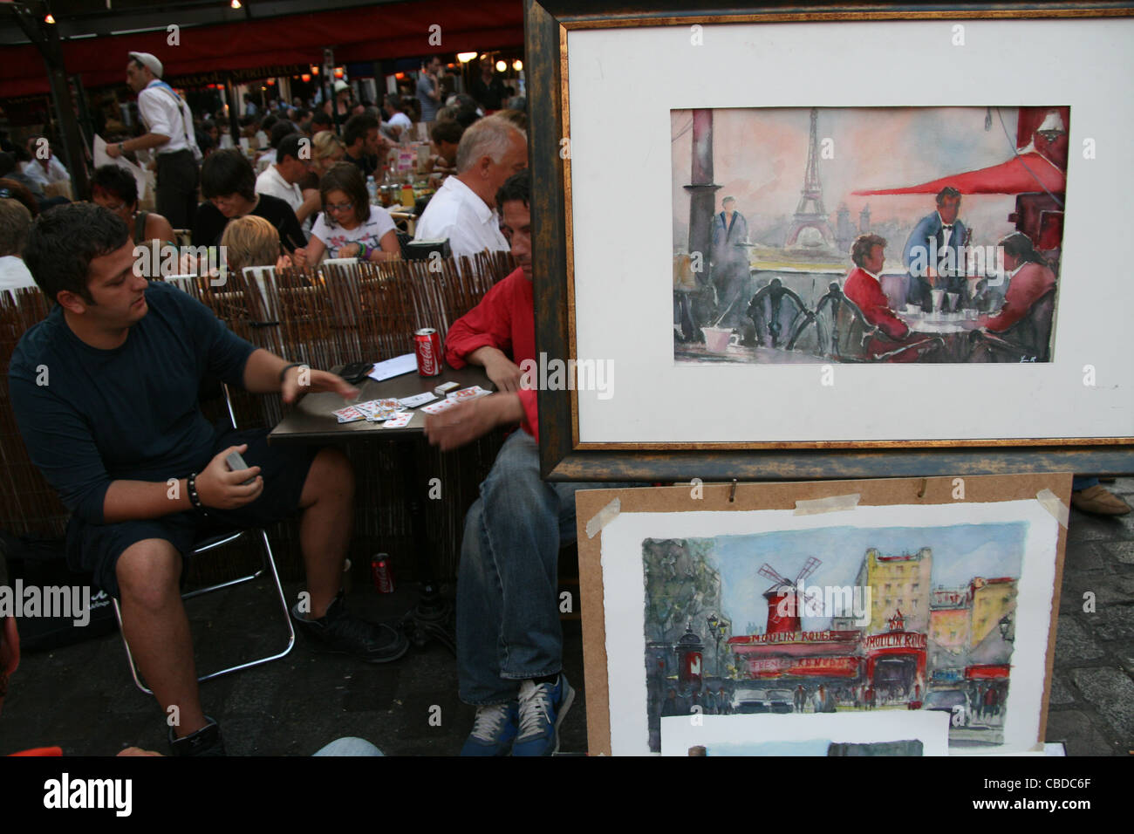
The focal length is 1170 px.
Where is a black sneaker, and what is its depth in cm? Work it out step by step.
Location: (351, 634)
Edge pixels: (291, 616), (406, 650)
Size in pixels = sqrt((406 - 291)^2 + (650 - 616)^2) = 120 px
Actual size ≈ 31.5 cm
Depth = focal length * actual size / size in pixels = 1170 * 31.5 / 120 = 307.1 cm
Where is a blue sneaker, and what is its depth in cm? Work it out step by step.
Location: (543, 716)
Edge pixels: (529, 755), (560, 673)
Size in pixels = sqrt((560 - 529)^2 + (755 - 673)^2) = 88 px
Actual size ≈ 17.6 cm
Depth = focal length * actual size / size in pixels = 1170 * 17.6 / 88 = 234.0 cm
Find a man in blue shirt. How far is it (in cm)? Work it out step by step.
Location: (168, 453)
Edge pixels: (45, 217), (222, 748)
Size in pixels = sqrt((222 - 45)^2 + (748 - 217)^2) = 560 px
Actual size ≈ 129.1 cm
Depth = focal length * actual size / size in pixels = 1170 * 129.1 / 560 = 269.7 cm
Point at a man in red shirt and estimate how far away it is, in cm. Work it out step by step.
Location: (507, 520)
Edge pixels: (502, 188), (516, 751)
Size in pixels = sqrt((516 - 502)^2 + (751 - 188)^2) = 563 px
Actual size ≈ 113.6 cm
Depth = focal length * actual size / size in pixels = 1170 * 113.6 / 563 = 236.1 cm
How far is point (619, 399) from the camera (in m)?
1.536
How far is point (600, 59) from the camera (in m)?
1.452
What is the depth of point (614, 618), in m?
1.617
